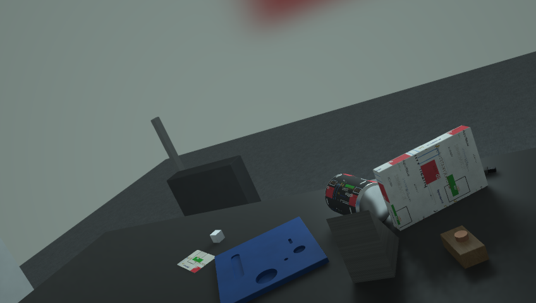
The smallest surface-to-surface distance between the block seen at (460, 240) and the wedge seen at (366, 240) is 67 mm.
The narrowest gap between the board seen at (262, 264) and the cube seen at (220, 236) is 74 mm.
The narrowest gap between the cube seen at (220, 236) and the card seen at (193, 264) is 32 mm.
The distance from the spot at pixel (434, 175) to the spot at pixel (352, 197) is 134 mm.
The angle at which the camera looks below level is 15°.
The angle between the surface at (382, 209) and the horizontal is 90°.
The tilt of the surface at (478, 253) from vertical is 0°.
